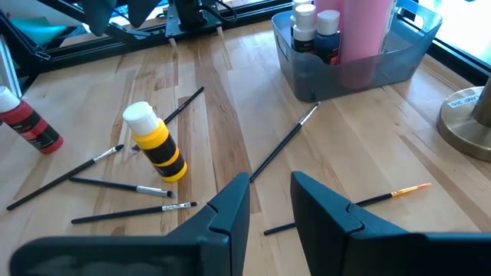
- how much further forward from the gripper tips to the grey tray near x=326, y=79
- Estimated 0.234 m.
